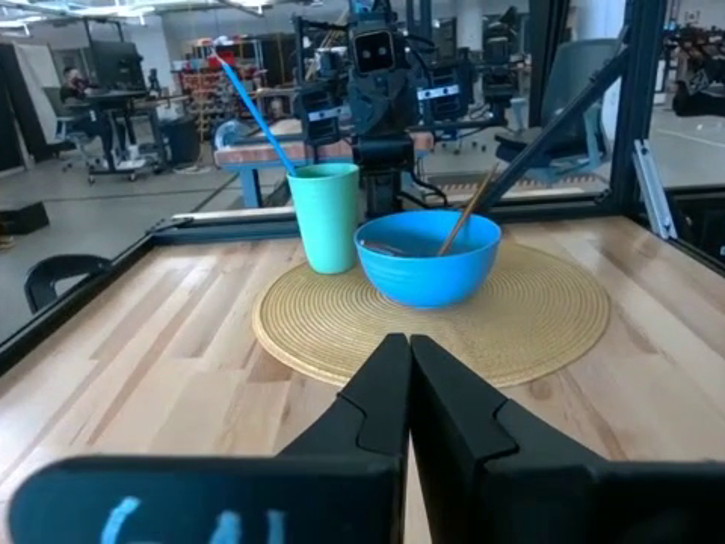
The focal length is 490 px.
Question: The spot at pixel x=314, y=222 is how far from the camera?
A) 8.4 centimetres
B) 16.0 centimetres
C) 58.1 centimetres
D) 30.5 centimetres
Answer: C

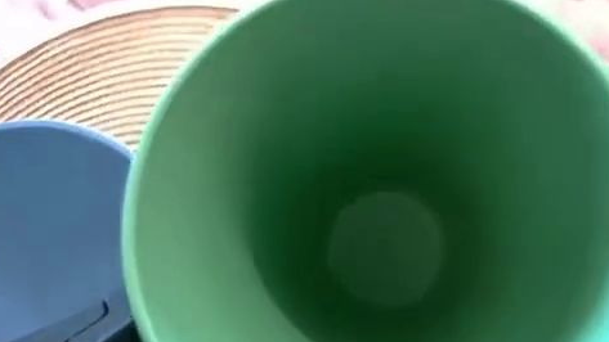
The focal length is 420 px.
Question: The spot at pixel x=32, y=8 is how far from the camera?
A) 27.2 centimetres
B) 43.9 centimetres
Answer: A

